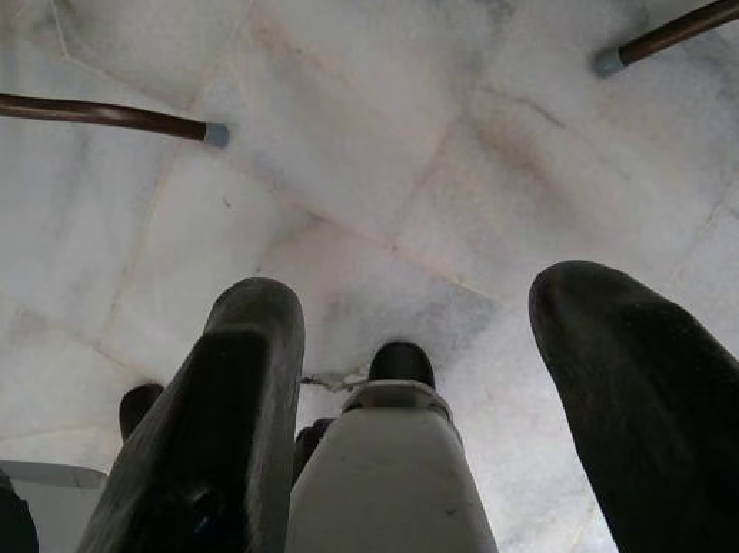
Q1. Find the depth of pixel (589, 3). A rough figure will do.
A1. 64 centimeters.

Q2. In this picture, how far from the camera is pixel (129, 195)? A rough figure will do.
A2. 67 centimeters.

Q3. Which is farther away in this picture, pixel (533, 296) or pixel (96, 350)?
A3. Pixel (96, 350).

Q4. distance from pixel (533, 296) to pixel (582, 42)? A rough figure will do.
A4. 62 centimeters.

